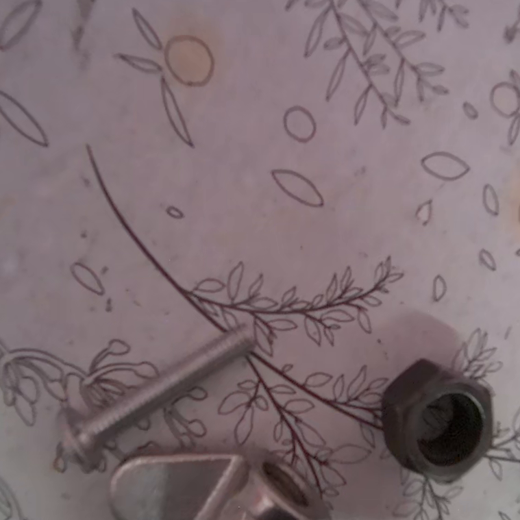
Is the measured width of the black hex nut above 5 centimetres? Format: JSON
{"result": false}
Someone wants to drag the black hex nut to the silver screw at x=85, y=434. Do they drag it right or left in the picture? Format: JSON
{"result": "left"}
